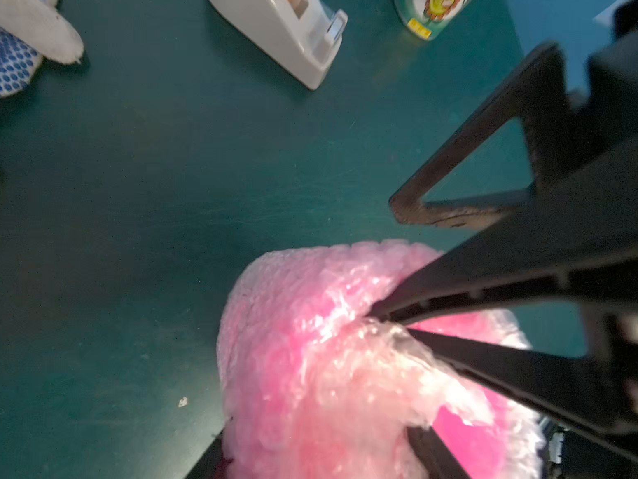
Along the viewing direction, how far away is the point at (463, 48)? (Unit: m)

0.37

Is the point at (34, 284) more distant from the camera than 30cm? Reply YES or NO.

NO

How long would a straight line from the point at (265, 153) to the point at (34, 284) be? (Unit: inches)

7

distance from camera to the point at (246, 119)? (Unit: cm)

24

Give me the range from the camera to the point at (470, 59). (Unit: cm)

37

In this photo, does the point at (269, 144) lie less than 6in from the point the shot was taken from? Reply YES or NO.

NO

